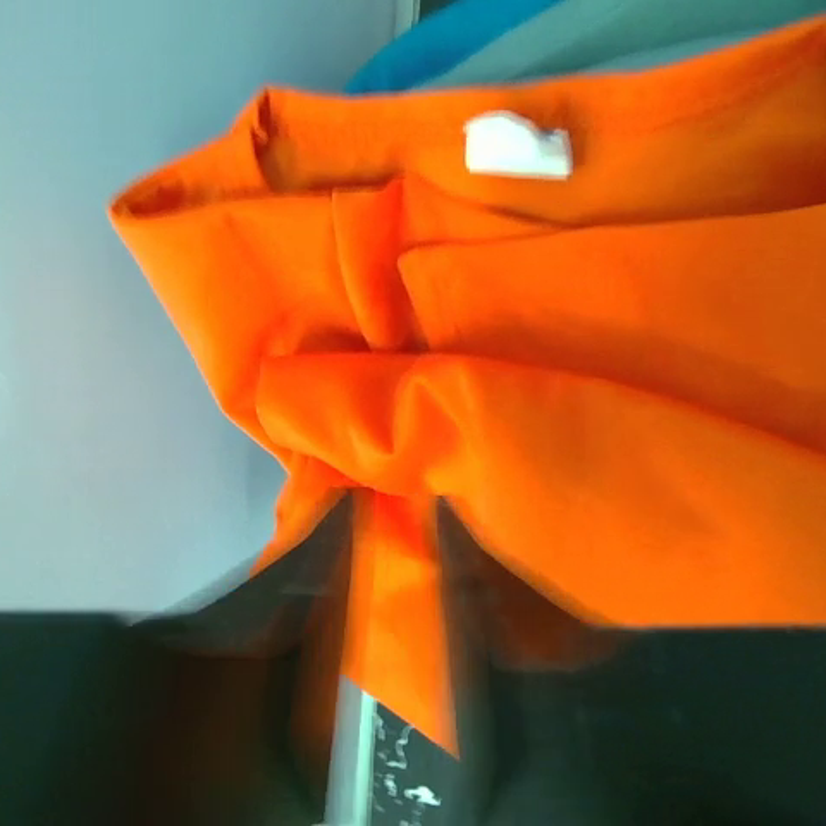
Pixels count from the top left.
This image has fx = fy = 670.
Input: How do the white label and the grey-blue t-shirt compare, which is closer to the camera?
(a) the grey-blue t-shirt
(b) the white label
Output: b
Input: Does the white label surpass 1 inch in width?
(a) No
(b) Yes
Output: a
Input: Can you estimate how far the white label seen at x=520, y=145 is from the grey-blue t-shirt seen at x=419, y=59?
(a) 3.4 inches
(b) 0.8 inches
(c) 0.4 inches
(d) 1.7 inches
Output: a
